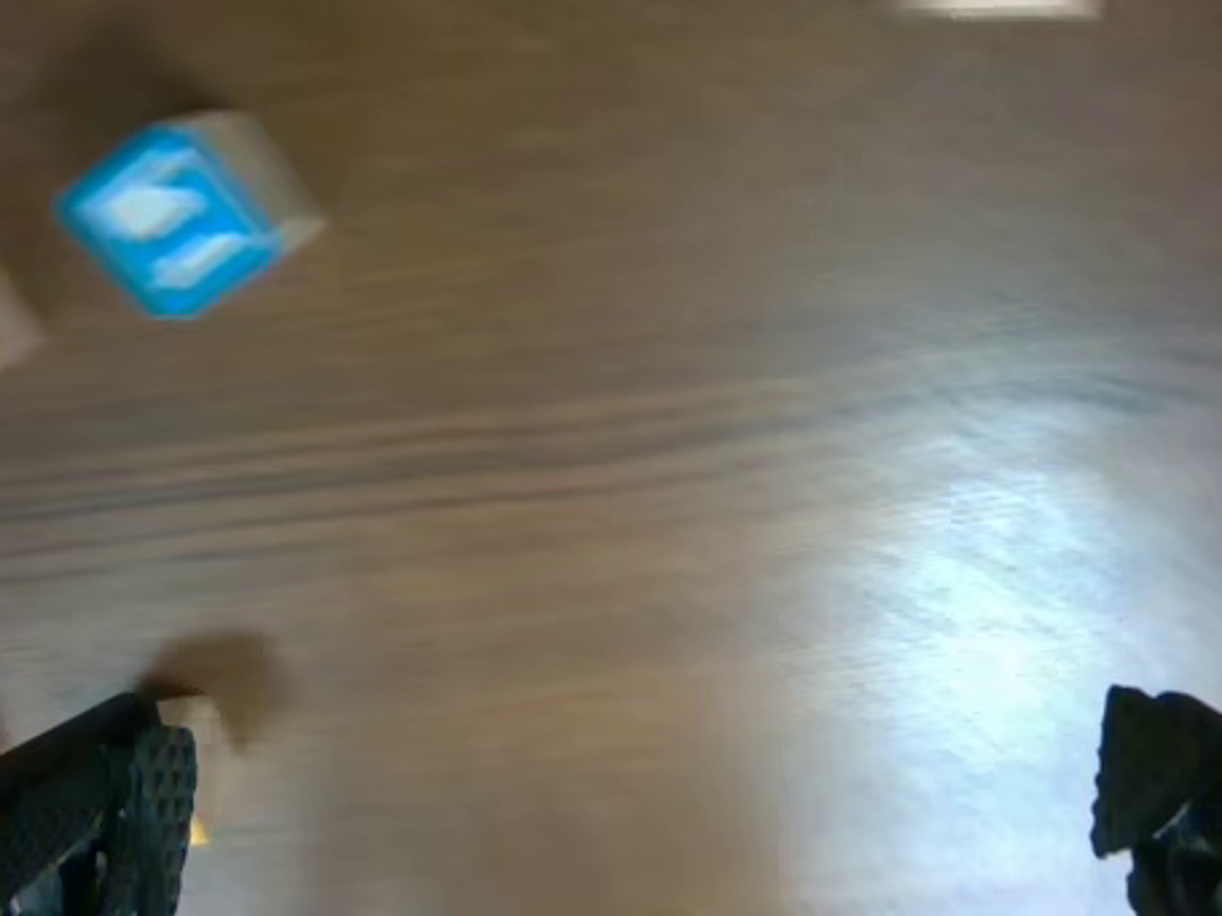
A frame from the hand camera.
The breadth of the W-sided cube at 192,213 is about 4.3 centimeters.
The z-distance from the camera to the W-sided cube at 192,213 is 17.4 centimeters.
